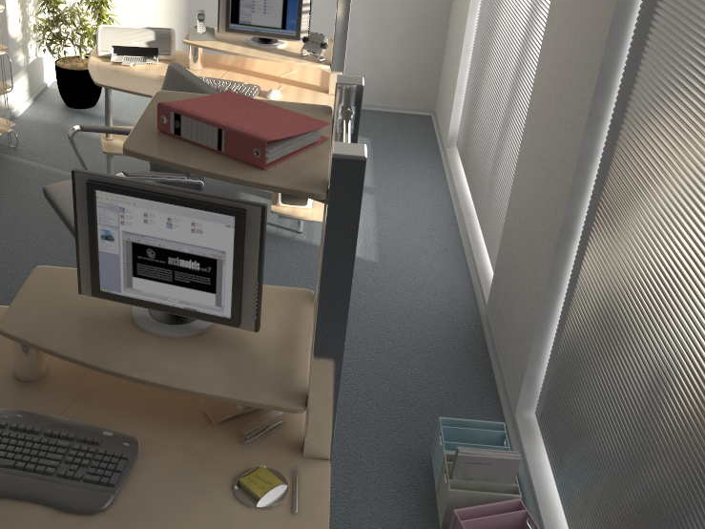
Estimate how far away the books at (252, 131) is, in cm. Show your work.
Edge pixels: (162, 101), (306, 147)
Physical size ≈ 36.2 cm
Size in pixels = √((306 − 162)² + (147 − 101)²) = 151 px
Focal length ≈ 850 px
Depth = focal length × physical size ÷ size in pixels = 850 × 36.2 ÷ 151 = 203.8 cm
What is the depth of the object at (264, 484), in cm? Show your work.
Edge pixels: (233, 486), (288, 486)
Physical size ≈ 13.2 cm
Size in pixels = 288 − 233 = 55 px
Depth = focal length × physical size ÷ size in pixels = 850 × 13.2 ÷ 55 = 204.0 cm
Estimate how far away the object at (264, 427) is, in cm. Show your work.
Edge pixels: (241, 439), (283, 413)
Physical size ≈ 12.8 cm
Size in pixels = √((283 − 241)² + (439 − 413)²) = 49 px
Depth = focal length × physical size ÷ size in pixels = 850 × 12.8 ÷ 49 = 222.0 cm
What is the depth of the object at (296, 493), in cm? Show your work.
Edge pixels: (296, 466), (295, 514)
Physical size ≈ 11.7 cm
Size in pixels = √((296 − 295)² + (514 − 466)²) = 48 px
Depth = focal length × physical size ÷ size in pixels = 850 × 11.7 ÷ 48 = 207.2 cm
